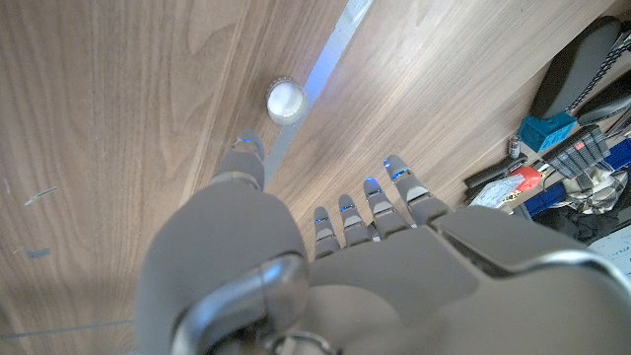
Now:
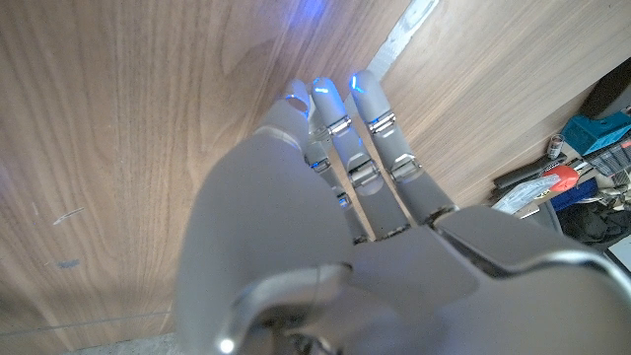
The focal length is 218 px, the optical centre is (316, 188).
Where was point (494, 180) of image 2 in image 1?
[465, 180]
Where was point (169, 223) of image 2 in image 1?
[143, 209]
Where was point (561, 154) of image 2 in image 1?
[521, 154]
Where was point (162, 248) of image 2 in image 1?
[136, 239]
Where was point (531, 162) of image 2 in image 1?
[496, 163]
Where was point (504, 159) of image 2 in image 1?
[470, 158]
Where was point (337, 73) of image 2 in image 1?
[294, 59]
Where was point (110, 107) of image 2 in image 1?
[86, 82]
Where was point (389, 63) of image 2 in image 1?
[340, 51]
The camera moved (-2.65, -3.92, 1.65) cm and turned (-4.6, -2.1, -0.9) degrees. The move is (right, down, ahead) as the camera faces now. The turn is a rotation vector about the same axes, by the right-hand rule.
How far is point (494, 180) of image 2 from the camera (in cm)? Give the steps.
Same point in image 1: (465, 180)
Lens distortion: small
Corrected for the turn = (465, 180) rotated by (4.6, 2.1, 0.9) degrees = (478, 164)
Parallax in x = 478 - 494 = -16 px
Pixels from centre = 478 - 316 = 162 px
Depth = (focal length * move right - pixels from centre * move ahead) / parallax = (218 * (-2.65) - 162 * 1.65) / (-16) = (-577.7 - 267.3) / (-16) = -845 / (-16) = 52.8 cm
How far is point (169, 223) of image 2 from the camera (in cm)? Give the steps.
Same point in image 1: (143, 209)
Lens distortion: small
Corrected for the turn = (143, 209) rotated by (4.6, 2.1, 0.9) degrees = (156, 189)
Parallax in y = 189 - 223 = -34 px
Pixels from centre = 189 - 188 = 1 px
Depth = (focal length * move down - pixels from centre * move ahead) / parallax = (218 * (-3.92) - 1 * 1.65) / (-34) = (-854.56 - 1.65) / (-34) = -856.21 / (-34) = 25.2 cm
